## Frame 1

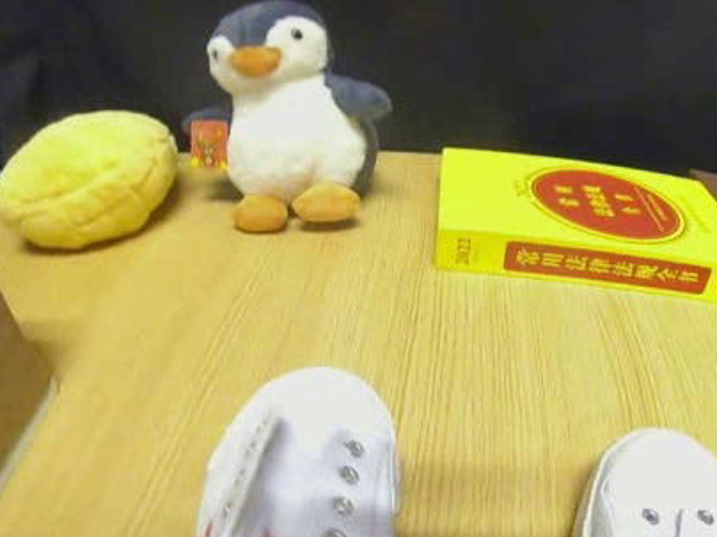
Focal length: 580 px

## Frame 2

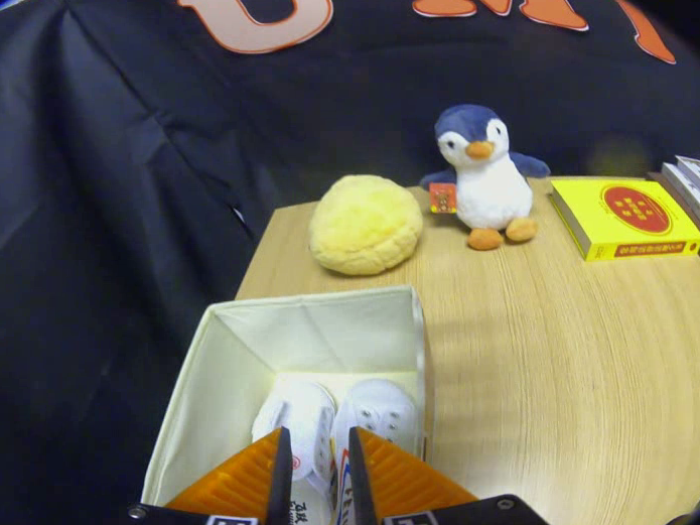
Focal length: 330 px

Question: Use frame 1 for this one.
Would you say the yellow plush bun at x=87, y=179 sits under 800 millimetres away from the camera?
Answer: Yes.

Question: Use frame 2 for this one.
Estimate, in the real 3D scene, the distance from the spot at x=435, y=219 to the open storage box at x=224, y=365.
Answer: 412 millimetres.

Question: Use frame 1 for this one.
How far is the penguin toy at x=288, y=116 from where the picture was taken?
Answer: 449 millimetres.

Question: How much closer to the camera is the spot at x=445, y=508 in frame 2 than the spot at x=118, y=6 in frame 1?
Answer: 647 millimetres.

